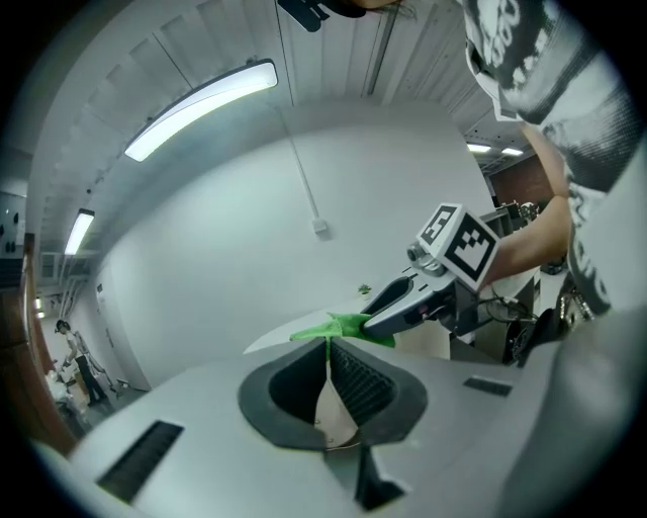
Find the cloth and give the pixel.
[339, 327]
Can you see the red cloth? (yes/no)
no
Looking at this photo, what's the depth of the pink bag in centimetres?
no pink bag in view
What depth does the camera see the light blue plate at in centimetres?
no light blue plate visible
